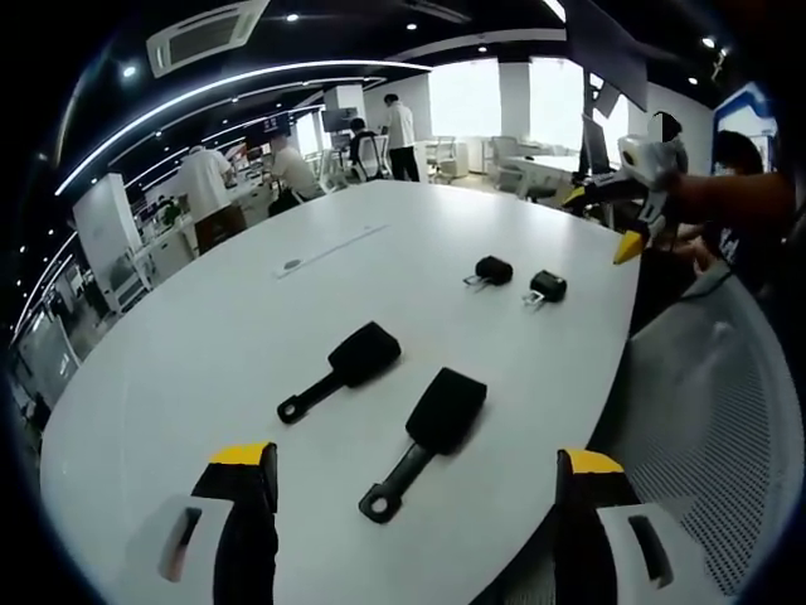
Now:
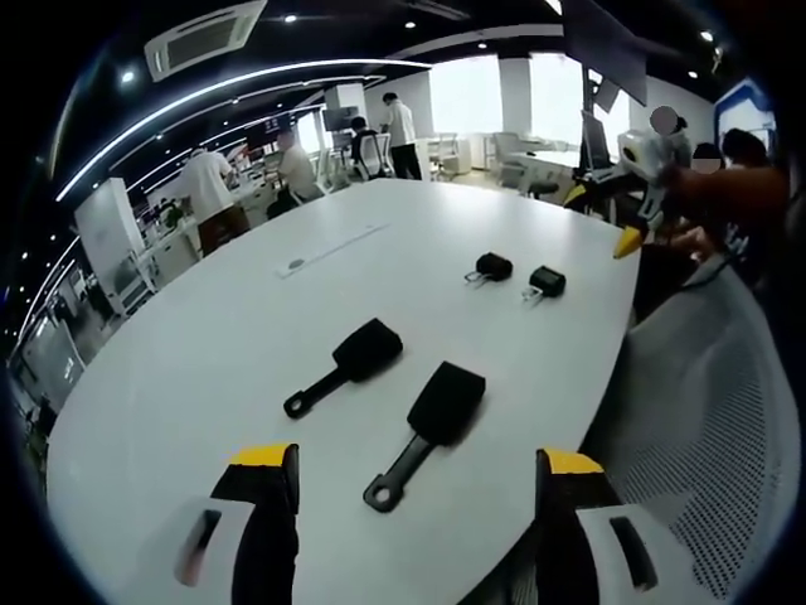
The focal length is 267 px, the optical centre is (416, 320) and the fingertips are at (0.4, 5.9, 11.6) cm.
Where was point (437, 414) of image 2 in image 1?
[436, 421]
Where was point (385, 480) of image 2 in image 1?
[382, 490]
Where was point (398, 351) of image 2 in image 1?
[396, 356]
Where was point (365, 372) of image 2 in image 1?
[362, 377]
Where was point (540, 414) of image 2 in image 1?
[541, 421]
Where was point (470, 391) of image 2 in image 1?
[470, 398]
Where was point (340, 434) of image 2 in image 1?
[335, 440]
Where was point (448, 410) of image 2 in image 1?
[448, 418]
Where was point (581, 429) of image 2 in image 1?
[584, 435]
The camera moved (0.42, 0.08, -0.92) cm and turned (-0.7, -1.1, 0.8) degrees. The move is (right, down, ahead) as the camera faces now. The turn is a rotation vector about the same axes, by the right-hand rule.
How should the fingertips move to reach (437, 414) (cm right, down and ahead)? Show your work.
Same point in image 1: (436, 421)
Lens distortion: small
Corrected for the turn = (436, 421) rotated by (0.7, 1.1, -0.8) degrees = (442, 417)
Disparity in x = 442 - 437 = 5 px, too small to triangulate
Depth: about 22.6 cm
Right of the camera: about 1.8 cm
Down from the camera: about 8.3 cm
From the fingertips = (right, down, depth) - fingertips = (1.8, 8.3, 22.6) - (0.4, 5.9, 11.6) = (1.4, 2.4, 11.0) cm
Is that point where the fingertips would close? no
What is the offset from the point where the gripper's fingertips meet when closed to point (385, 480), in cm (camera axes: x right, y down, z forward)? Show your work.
Same point in image 1: (382, 490)
Lens distortion: too large to triangulate
Depth: about 20.3 cm
Right of the camera: about -2.7 cm
Down from the camera: about 14.0 cm
From the fingertips = (right, down, depth) - fingertips = (-2.7, 14.0, 20.3) - (0.4, 5.9, 11.6) = (-3.1, 8.1, 8.7) cm
Is that point where the fingertips would close? no
